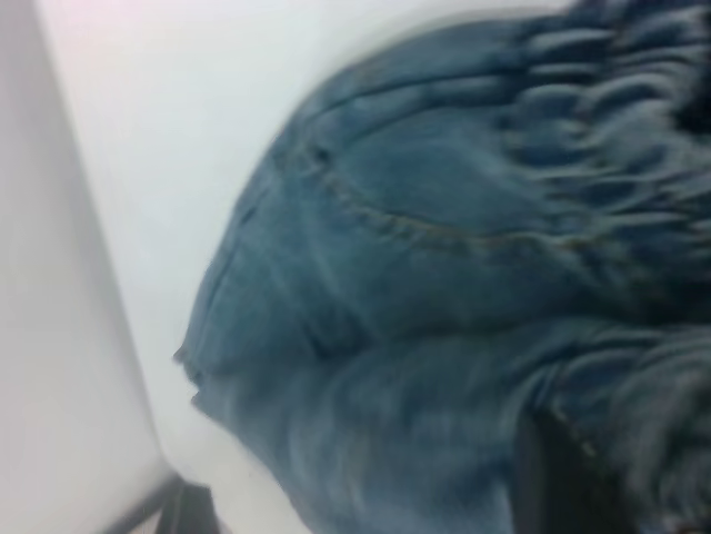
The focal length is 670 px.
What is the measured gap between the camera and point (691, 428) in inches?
4.37

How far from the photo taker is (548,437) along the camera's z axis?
4.30 inches

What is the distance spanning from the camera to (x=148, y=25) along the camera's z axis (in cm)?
34.0

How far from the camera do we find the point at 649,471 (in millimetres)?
121

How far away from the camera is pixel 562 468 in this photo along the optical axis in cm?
10.0

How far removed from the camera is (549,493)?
0.094 meters

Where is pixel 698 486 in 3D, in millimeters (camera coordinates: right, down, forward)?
(54, 33, 105)

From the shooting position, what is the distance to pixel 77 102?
0.461 meters

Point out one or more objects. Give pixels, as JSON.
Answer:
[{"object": "waistband", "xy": [600, 100]}]

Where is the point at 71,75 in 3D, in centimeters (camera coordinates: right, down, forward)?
(-18.0, -12.8, 44.2)

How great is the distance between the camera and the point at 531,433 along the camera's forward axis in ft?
0.369
